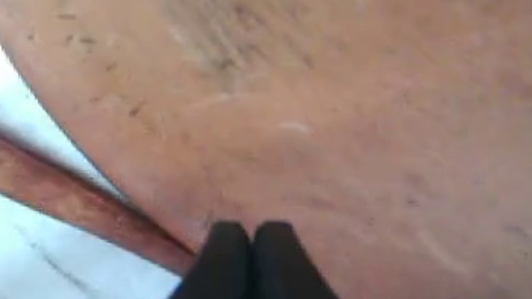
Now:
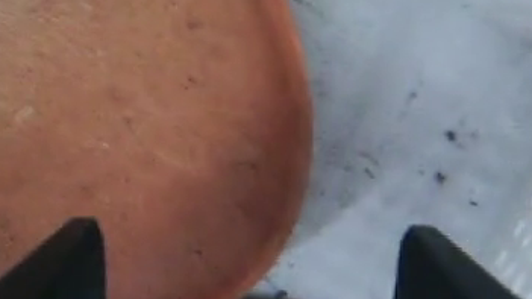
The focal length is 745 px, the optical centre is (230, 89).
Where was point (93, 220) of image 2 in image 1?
on the gripper
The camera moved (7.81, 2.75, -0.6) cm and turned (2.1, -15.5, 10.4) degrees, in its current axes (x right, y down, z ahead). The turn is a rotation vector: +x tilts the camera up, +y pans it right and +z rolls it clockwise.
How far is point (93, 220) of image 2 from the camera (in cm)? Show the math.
In image 1: it moves with the camera, so can't triangulate
Estimated depth ~ 11.2 cm
